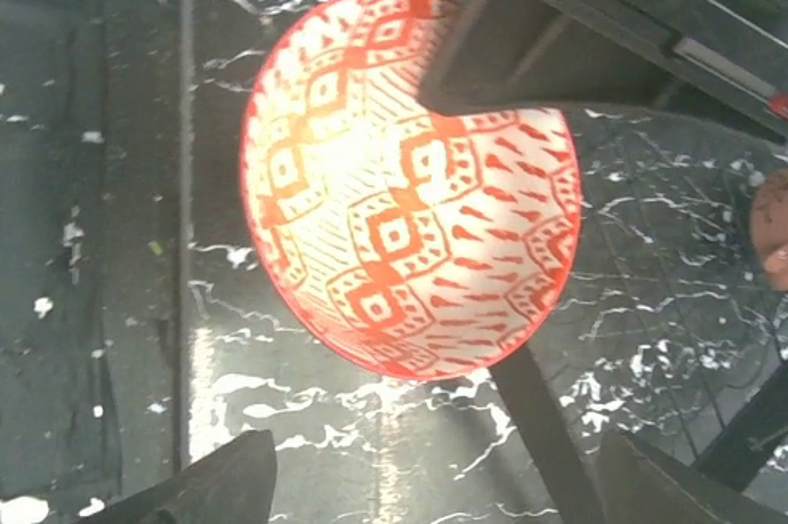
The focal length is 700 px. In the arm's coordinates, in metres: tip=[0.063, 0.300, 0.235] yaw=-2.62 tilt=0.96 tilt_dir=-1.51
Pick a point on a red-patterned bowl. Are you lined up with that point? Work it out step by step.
Red-patterned bowl: at (413, 206)
Where the gripper would land if lowered straight down: (177, 371)
Error right in the picture ~ 0.056 m
Error up in the picture ~ 0.066 m
Picture right, in the arm's axes = (cos(yaw), sin(yaw)) = (cos(-2.62), sin(-2.62)) = (-0.867, -0.498)
Picture up, in the arm's axes = (-sin(yaw), cos(yaw)) = (0.498, -0.867)
Move = error right * picture right + error up * picture up = 0.056 * (-0.867, -0.498) + 0.066 * (0.498, -0.867) = (-0.016, -0.085) m
New position = tip + move = (0.063, 0.300) + (-0.016, -0.085) = (0.047, 0.215) m
Length of the move = sqrt((-0.016)**2 + (-0.085)**2) = 0.086 m
Lined up (within 0.02 m)? 0.086 >= 0.02, so no
